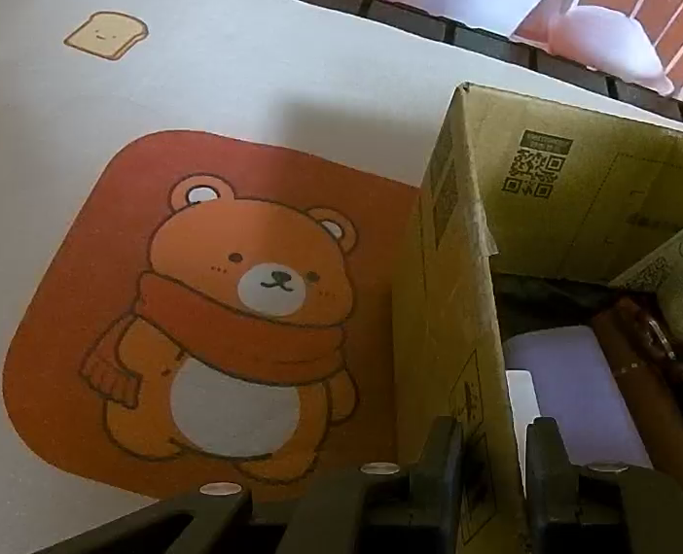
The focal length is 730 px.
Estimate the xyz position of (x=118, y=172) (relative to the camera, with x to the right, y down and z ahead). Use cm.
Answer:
(-10.2, -4.6, 31.4)

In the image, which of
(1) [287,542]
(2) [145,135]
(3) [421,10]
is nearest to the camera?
(1) [287,542]

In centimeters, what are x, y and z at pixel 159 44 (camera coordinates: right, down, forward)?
(-10.6, -12.7, 38.4)

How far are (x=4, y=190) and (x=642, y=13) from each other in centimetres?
40.9

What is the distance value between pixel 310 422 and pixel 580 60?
1.178ft

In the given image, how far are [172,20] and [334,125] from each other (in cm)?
12.9

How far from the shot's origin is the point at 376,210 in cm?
32.8

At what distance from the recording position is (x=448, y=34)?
458 mm

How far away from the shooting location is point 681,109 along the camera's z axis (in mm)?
478

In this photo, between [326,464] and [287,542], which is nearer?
[287,542]

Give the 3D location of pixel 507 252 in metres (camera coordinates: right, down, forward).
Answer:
(0.063, -0.009, 0.271)

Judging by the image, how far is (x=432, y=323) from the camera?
20.5cm

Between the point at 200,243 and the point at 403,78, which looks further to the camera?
the point at 403,78

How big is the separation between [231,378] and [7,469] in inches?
3.47

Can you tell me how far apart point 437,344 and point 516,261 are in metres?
0.09

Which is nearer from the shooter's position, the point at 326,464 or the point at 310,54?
the point at 326,464

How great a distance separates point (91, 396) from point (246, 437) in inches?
2.24

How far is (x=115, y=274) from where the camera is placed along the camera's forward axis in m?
0.28

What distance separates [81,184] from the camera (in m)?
0.31

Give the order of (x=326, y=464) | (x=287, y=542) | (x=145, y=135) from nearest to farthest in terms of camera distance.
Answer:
(x=287, y=542), (x=326, y=464), (x=145, y=135)

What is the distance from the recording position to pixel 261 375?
0.26m

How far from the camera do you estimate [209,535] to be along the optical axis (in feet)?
0.26

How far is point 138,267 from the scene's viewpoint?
282 mm
